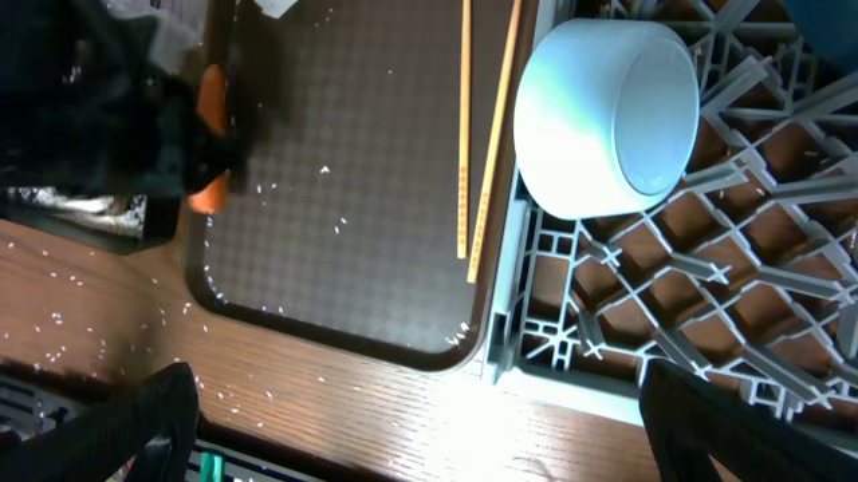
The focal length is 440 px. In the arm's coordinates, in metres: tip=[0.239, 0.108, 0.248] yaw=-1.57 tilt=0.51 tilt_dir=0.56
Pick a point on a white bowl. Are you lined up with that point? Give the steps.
White bowl: at (603, 113)
Going straight down, the gripper lands at: (506, 299)
Gap right in the picture: about 0.049 m
Gap up in the picture: about 0.095 m
Picture right, in the arm's axes = (cos(yaw), sin(yaw)) = (cos(-1.57), sin(-1.57)) = (0.001, -1.000)
Picture up, in the arm's axes = (-sin(yaw), cos(yaw)) = (1.000, 0.001)
Move = gap right * picture right + gap up * picture up = 0.049 * (0.001, -1.000) + 0.095 * (1.000, 0.001) = (0.095, -0.049) m
Goal = tip + move = (0.239, 0.108) + (0.095, -0.049) = (0.334, 0.059) m
Length of the move = sqrt(0.095^2 + (-0.049)^2) = 0.107 m
Lined up (within 0.02 m)? 0.107 >= 0.02, so no
